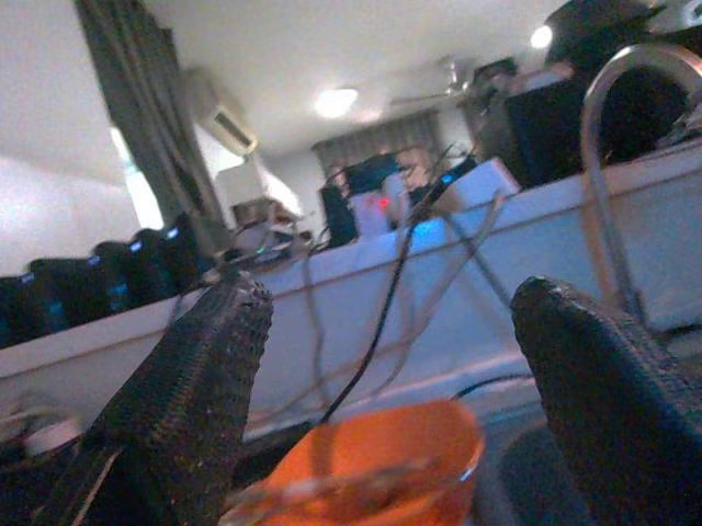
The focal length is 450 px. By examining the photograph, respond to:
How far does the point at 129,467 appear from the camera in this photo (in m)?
0.06

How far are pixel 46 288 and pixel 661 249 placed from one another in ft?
2.67

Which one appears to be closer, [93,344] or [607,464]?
[607,464]

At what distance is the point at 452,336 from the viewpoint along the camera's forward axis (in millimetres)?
560

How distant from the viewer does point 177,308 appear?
0.57 m

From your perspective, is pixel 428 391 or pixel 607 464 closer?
pixel 607 464

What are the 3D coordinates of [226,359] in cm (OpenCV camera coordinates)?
(-2.2, 1.7, 7.7)

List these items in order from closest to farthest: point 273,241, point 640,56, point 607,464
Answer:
point 607,464 → point 640,56 → point 273,241

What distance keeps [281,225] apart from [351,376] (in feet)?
0.70

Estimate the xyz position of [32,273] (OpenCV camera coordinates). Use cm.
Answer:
(-44.8, 1.5, 61.7)

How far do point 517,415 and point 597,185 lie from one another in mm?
273

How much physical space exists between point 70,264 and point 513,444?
64.4 cm

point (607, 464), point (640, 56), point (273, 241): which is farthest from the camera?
point (273, 241)

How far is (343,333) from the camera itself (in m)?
0.56

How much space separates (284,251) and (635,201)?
1.425ft

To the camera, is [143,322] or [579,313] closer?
[579,313]

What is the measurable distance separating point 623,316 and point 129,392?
0.08 meters

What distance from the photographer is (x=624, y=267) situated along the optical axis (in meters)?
0.51

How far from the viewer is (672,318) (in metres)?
0.56

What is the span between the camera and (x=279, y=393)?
1.856 ft

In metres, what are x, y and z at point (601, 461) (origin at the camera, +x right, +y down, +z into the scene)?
(0.039, 0.031, 0.070)

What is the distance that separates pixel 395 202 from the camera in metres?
0.57

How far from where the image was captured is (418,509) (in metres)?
0.28
